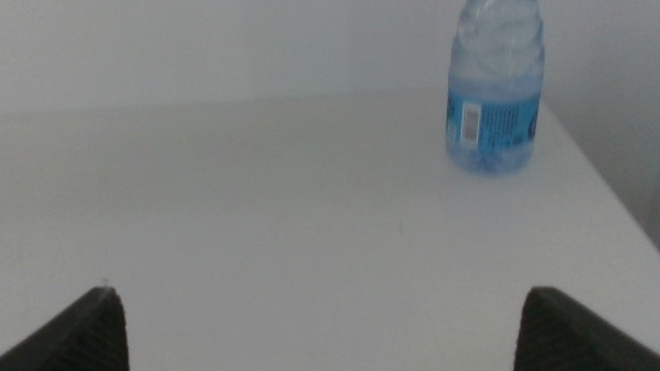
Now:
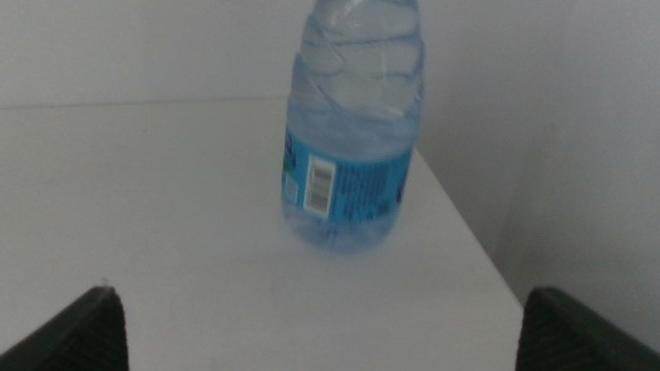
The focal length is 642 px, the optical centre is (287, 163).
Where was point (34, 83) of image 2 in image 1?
[275, 83]
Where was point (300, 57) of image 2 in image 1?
[457, 38]
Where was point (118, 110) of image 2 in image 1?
[331, 98]
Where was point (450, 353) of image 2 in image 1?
[565, 230]
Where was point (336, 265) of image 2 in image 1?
[485, 183]
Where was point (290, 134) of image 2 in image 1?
[450, 92]
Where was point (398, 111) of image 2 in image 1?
[525, 68]
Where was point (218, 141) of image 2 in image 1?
[401, 115]
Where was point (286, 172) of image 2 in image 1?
[448, 121]
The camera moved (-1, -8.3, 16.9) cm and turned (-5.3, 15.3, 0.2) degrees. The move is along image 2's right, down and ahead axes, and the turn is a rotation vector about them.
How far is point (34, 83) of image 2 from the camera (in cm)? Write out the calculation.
Same point in image 1: (275, 83)
Lens distortion: small
Corrected for the turn = (275, 83) rotated by (5.3, -15.3, -0.2) degrees = (96, 17)
Disparity in y = 17 − 83 = -66 px
Pixels from centre = 17 − 163 = -146 px
Depth = (focal length × move down − pixels from centre × move ahead) / disparity = (642 × (-8.3) − (-146) × 16.9) / (-66) = (-5328.6 − (-2467.4)) / (-66) = -2861.2 / (-66) = 43.4 cm
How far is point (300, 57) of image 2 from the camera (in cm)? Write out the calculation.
Same point in image 1: (457, 38)
Lens distortion: small
Corrected for the turn = (457, 38) rotated by (5.3, -15.3, -0.2) degrees = (283, -20)
Disparity in y = -20 − 57 = -77 px
Pixels from centre = -20 − 163 = -183 px
Depth = (focal length × move down − pixels from centre × move ahead) / disparity = (642 × (-8.3) − (-183) × 16.9) / (-77) = (-5328.6 − (-3092.7)) / (-77) = -2235.9 / (-77) = 29.0 cm
